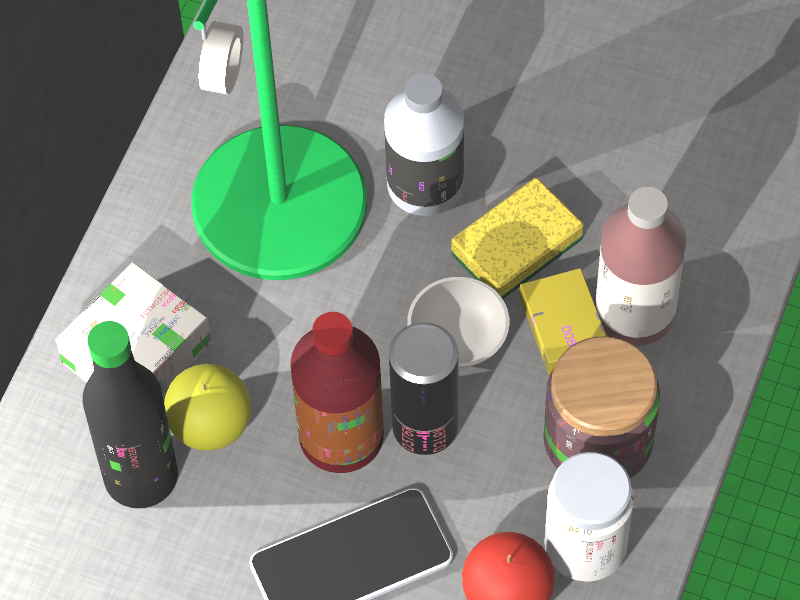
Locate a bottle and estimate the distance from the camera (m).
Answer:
(127, 421), 2.037 m

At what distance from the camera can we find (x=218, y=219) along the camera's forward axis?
2.275 metres

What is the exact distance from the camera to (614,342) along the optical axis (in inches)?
83.13

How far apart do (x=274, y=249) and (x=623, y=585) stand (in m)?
0.407

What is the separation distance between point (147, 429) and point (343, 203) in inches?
12.63

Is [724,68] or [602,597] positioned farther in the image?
[724,68]

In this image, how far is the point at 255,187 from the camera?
7.510 ft

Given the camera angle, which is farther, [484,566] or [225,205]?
[225,205]

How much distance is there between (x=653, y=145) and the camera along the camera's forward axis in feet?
7.605

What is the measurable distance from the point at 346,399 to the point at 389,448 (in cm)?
13.2

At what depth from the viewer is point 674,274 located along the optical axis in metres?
2.143

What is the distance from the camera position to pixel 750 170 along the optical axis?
7.560ft

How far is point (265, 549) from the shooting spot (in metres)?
2.136

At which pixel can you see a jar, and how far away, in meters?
[588, 516], 2.033 meters

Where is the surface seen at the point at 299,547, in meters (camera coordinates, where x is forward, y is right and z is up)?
(2.137, -0.079, -0.194)

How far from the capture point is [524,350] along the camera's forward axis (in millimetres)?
2226

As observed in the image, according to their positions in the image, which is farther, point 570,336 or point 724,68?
point 724,68

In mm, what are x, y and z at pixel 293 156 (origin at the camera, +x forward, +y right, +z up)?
(2303, -90, 121)

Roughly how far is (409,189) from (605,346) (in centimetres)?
24.6
